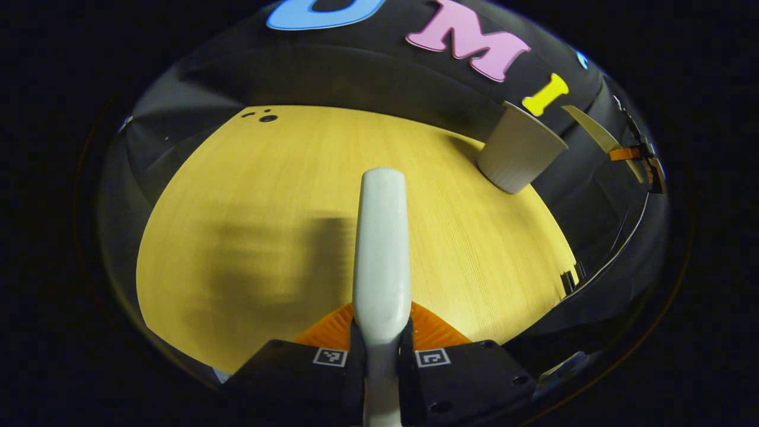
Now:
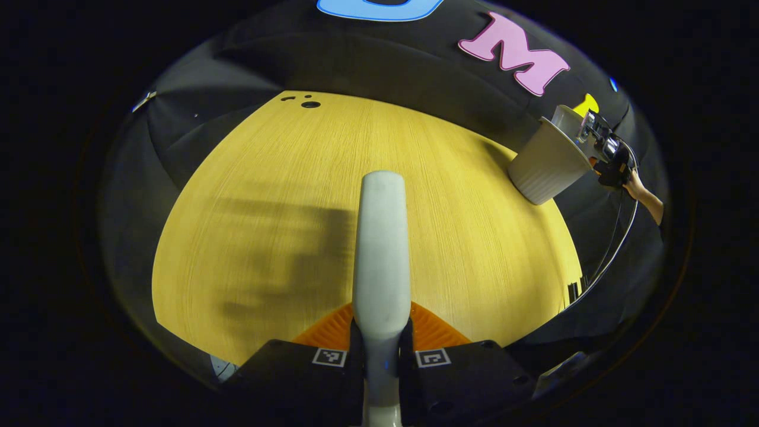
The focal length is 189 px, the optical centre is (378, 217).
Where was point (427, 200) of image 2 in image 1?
hidden
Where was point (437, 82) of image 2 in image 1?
[392, 80]
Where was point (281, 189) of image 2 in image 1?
[231, 202]
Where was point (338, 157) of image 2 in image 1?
[287, 166]
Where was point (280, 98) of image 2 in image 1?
[241, 115]
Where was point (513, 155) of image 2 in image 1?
[481, 146]
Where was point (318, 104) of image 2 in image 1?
[276, 117]
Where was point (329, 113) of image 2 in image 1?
[289, 125]
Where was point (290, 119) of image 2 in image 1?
[252, 134]
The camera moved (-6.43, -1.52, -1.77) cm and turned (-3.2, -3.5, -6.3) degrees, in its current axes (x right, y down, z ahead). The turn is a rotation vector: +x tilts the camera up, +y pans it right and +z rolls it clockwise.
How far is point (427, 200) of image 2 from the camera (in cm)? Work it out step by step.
In image 1: hidden, so can't triangulate
Estimated depth ~ 34.1 cm
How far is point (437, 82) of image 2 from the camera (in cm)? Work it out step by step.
In image 1: (392, 80)
Lens distortion: too large to triangulate
Estimated depth ~ 45.3 cm
